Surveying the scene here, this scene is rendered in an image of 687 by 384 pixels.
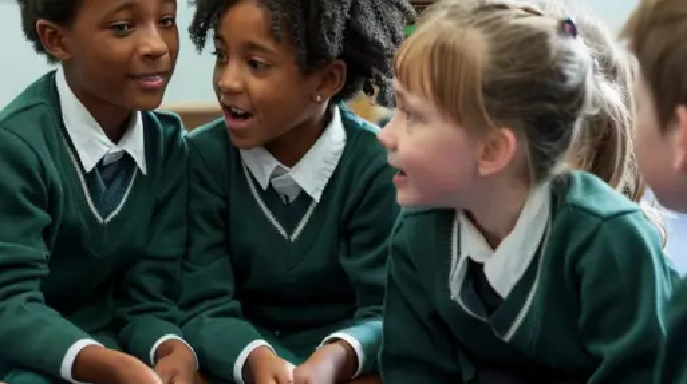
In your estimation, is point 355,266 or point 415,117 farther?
point 355,266

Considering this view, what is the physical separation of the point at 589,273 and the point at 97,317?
0.67m

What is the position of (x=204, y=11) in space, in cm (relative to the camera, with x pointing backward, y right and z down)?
(-191, -18, -23)

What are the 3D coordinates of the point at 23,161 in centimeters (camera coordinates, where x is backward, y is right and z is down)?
(-178, -38, -4)

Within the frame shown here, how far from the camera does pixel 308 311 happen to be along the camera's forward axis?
1933mm

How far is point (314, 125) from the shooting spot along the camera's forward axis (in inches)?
75.0

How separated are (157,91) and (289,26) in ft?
0.59

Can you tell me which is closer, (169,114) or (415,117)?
(415,117)

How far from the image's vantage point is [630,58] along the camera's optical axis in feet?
5.98

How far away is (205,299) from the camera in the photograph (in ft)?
6.23

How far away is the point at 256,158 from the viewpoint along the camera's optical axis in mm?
1892

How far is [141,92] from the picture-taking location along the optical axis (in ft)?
6.04

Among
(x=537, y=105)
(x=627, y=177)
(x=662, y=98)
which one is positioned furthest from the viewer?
(x=627, y=177)

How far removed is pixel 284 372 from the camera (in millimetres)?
1742

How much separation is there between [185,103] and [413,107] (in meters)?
2.58

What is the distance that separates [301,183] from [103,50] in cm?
29

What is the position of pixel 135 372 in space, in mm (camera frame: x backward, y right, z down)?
(-1673, -228, 199)

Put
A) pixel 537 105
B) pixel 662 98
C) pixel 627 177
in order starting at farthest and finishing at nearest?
pixel 627 177 > pixel 537 105 > pixel 662 98

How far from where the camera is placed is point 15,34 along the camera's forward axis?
12.9 feet

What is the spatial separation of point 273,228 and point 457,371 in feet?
1.09

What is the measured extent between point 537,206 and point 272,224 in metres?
0.43

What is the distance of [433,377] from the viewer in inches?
66.7

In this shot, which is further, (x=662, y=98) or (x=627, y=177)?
(x=627, y=177)
